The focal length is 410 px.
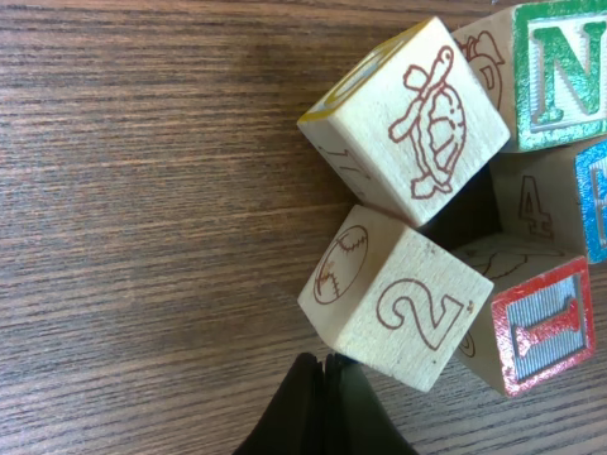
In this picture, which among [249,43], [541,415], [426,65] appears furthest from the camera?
[541,415]

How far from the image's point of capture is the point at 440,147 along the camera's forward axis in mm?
82

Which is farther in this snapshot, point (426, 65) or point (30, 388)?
point (30, 388)

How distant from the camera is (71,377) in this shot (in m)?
0.103

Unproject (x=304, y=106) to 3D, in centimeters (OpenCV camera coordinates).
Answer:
(0.0, -3.0, 10.4)

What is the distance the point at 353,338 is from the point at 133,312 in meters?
0.056

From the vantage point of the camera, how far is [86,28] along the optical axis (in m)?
0.090

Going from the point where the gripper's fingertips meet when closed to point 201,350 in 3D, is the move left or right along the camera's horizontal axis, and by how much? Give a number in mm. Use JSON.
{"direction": "left", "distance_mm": 32}

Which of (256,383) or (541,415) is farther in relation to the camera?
(541,415)

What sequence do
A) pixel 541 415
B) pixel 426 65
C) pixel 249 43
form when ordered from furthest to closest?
pixel 541 415
pixel 249 43
pixel 426 65

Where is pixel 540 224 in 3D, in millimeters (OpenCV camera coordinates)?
(65, -1, 109)

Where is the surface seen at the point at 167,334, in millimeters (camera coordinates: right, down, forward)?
(-35, 27, 107)

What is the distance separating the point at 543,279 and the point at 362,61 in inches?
2.72

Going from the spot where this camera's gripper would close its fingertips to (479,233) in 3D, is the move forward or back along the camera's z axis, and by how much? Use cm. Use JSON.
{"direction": "forward", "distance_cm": 2.9}

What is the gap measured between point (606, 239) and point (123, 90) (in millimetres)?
121

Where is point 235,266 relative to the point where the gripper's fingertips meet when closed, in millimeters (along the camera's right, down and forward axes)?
(-22, -24, 13)

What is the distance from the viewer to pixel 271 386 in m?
0.117

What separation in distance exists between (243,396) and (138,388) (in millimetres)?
27

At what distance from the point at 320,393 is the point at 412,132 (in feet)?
0.180

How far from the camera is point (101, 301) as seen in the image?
0.333 feet

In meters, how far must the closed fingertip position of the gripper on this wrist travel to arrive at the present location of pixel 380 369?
0.014

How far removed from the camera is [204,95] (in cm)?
9.8

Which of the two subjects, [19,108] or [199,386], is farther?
[199,386]

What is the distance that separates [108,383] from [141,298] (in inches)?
0.93

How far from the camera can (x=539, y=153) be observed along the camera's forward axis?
3.91 inches

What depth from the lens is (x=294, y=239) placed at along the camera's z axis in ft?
0.361

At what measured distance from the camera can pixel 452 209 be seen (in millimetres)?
120
